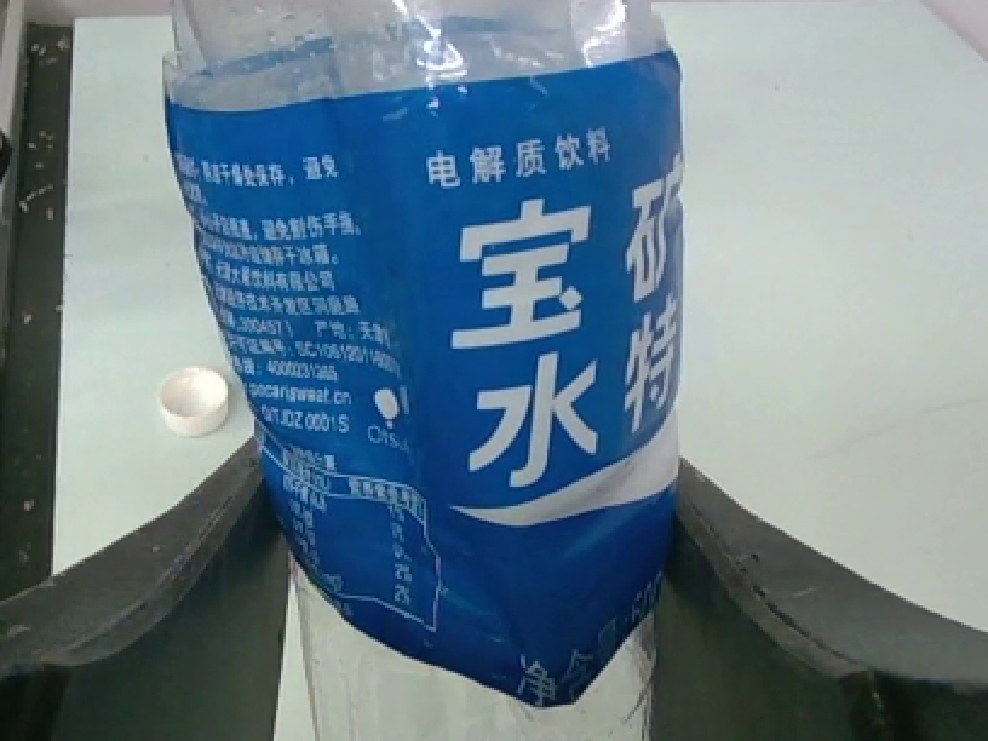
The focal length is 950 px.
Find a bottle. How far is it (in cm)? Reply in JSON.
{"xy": [424, 76], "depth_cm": 8.2}
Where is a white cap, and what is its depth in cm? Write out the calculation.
Location: (194, 395)
Endpoints: (158, 400), (228, 400)
Apparent span = 228 - 158 = 70 px
True span: about 3.3 cm
Depth = focal length * true span / apparent span = 950 * 3.3 / 70 = 44.8 cm
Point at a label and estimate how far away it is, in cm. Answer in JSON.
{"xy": [441, 267], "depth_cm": 8.5}
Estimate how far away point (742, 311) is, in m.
0.526
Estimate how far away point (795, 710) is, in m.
0.072
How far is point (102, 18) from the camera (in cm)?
66.7
